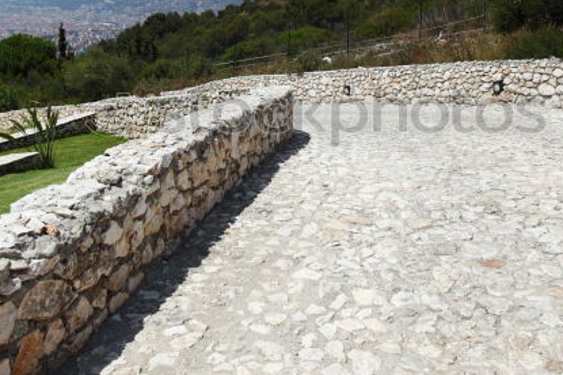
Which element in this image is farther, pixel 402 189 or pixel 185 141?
pixel 402 189

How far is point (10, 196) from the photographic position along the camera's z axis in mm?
8384

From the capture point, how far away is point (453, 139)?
9701 millimetres

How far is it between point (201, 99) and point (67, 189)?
1490 cm

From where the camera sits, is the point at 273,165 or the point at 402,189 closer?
the point at 402,189

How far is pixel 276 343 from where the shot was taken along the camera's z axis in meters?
3.97

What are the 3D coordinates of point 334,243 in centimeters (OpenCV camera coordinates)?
(55, 52, 545)

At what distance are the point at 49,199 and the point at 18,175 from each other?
756 centimetres

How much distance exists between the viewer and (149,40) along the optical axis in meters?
41.4

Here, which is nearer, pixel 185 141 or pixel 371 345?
pixel 371 345

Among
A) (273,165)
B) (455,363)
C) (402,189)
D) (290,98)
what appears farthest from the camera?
(290,98)

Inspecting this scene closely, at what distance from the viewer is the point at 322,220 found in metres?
6.07

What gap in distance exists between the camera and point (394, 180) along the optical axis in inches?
287

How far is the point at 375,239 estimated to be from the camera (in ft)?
17.9

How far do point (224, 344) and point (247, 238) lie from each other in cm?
185

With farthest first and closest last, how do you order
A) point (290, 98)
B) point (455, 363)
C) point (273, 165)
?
point (290, 98), point (273, 165), point (455, 363)

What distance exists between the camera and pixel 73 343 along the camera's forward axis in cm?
402

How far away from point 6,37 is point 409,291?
144 ft

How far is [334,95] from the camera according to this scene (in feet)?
56.7

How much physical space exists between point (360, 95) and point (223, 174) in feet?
35.3

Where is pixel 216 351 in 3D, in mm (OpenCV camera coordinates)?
(-430, 1091, 3947)

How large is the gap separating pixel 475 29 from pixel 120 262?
1725 centimetres

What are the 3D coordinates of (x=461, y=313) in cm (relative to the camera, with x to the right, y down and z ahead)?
(136, 91, 411)
